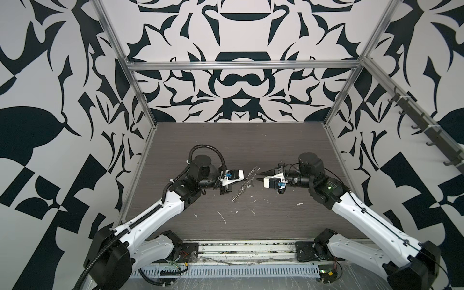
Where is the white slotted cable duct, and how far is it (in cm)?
(228, 271), 71.7 cm
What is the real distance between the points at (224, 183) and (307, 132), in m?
0.812
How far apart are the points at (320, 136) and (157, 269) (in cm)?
112.8
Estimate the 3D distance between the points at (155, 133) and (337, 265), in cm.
118.1
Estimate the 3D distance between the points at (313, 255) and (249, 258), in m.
0.258
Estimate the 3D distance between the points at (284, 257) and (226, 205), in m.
0.322
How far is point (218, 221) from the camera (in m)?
0.838
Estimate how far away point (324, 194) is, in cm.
53.2
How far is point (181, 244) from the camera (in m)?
0.681
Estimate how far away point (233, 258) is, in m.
0.743
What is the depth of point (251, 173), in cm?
72.9
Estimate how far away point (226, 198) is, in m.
0.904
